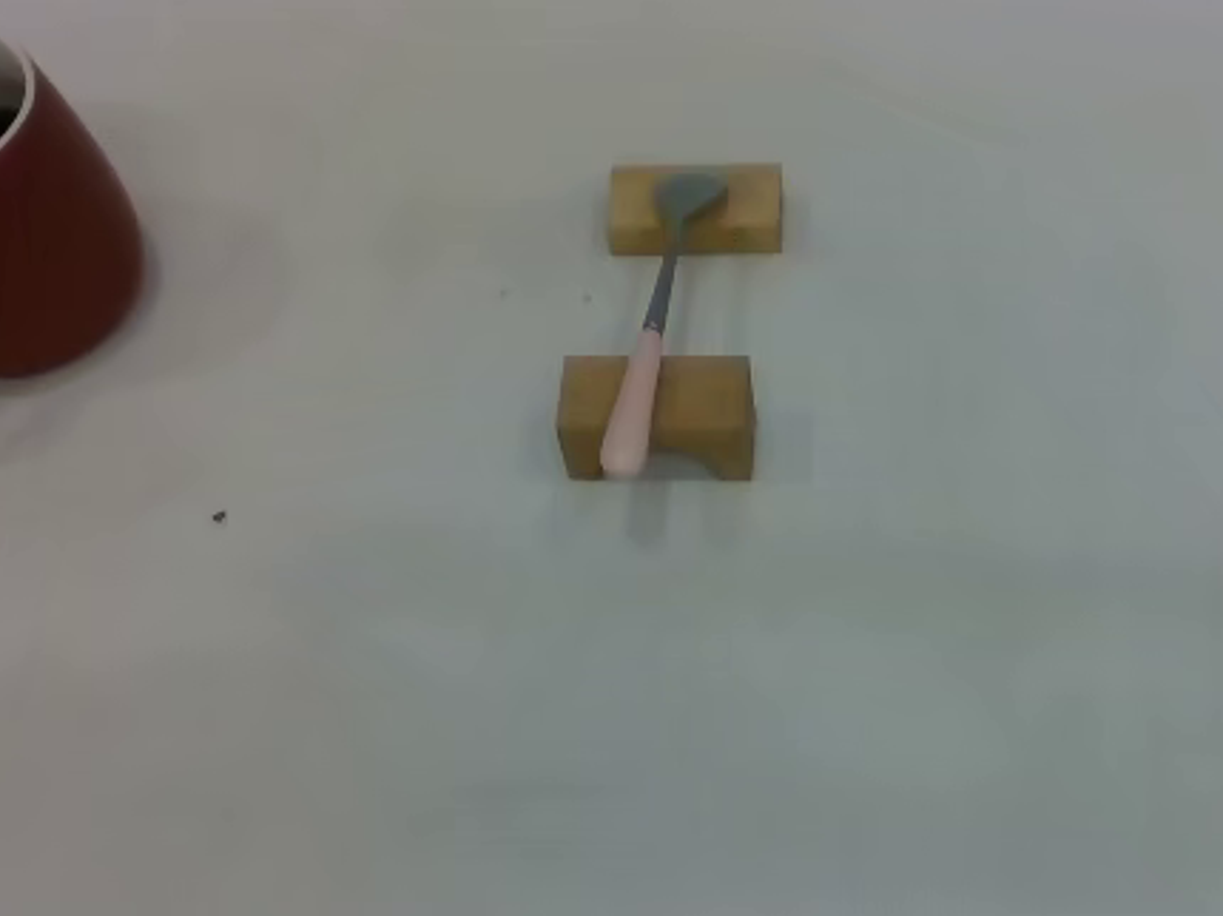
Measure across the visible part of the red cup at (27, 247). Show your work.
Physical span ≈ 10.7 cm
Opposite edges: (27, 55), (27, 376)
Apparent span = 376 − 55 = 321 px
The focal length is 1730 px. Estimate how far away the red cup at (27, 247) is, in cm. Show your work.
Distance = focal length × physical span ÷ apparent span = 1730 × 10.7 ÷ 321 = 57.7 cm
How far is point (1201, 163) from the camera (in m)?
0.629
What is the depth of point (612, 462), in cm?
52.3
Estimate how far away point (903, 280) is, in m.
0.606
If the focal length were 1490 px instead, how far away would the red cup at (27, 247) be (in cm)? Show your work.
Distance = focal length × physical span ÷ apparent span = 1490 × 10.7 ÷ 321 = 49.7 cm
